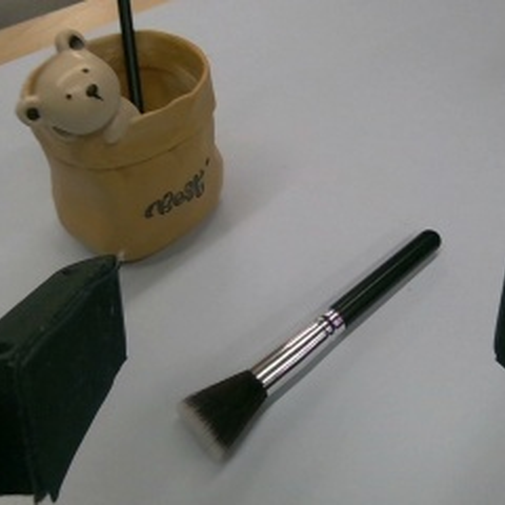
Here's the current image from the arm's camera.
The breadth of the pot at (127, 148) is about 2.8 in.
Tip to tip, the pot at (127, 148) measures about 4.1 in.
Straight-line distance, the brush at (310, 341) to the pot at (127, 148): 4.2 in.
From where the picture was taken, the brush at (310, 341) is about 7.6 in away.
